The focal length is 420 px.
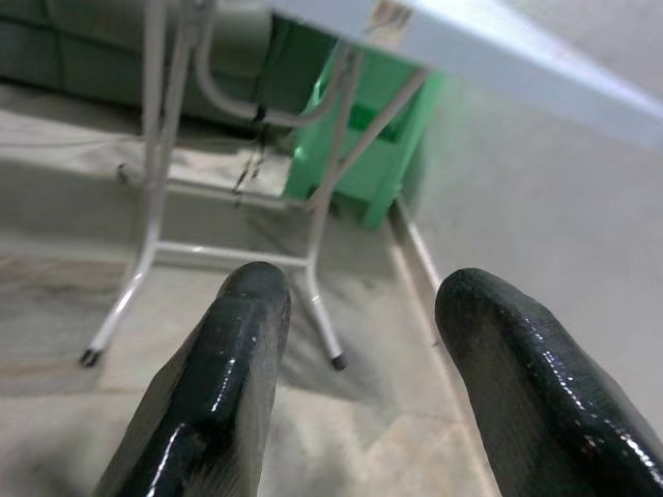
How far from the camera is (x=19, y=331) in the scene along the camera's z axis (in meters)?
0.763

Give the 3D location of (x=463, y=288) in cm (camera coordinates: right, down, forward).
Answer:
(2.8, 0.9, 9.3)

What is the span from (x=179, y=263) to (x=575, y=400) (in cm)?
99.7

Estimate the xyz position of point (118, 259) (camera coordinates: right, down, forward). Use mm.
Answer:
(-482, 24, 924)

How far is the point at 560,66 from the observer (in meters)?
0.401

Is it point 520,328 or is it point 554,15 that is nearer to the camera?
point 520,328

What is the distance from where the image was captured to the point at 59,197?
98.3cm

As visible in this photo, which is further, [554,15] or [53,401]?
[554,15]

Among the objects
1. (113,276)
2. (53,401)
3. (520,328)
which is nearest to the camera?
(520,328)

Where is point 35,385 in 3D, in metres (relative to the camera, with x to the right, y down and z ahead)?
(-0.512, 0.233, 0.709)

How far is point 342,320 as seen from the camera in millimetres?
1032

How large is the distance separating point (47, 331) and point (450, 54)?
0.828 meters

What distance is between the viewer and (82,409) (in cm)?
70.4

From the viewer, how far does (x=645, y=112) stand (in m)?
0.448

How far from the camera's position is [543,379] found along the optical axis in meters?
0.062

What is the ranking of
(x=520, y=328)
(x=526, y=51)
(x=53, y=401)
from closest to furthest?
1. (x=520, y=328)
2. (x=526, y=51)
3. (x=53, y=401)

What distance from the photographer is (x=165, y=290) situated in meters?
0.910

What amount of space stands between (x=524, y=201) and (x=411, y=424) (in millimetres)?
544

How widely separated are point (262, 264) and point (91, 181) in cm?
114.1

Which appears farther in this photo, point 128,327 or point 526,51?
point 128,327

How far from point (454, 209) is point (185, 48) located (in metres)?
0.748

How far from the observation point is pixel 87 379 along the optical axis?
2.427ft

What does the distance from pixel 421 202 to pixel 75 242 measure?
90.7cm
